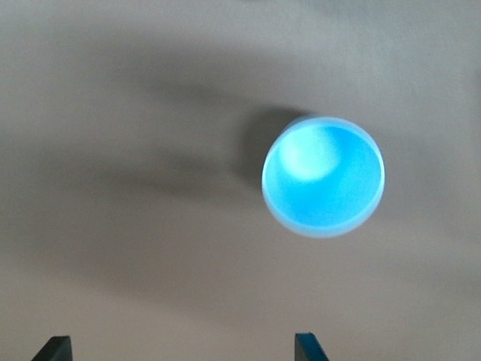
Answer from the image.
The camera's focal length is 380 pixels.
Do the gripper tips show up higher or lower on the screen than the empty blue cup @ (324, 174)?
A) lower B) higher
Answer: A)
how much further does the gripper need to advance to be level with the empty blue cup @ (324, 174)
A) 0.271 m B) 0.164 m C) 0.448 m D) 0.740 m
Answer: B)
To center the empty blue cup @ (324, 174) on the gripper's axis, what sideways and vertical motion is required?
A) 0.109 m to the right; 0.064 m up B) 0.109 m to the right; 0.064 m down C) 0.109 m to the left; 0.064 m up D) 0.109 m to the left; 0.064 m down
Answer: A)
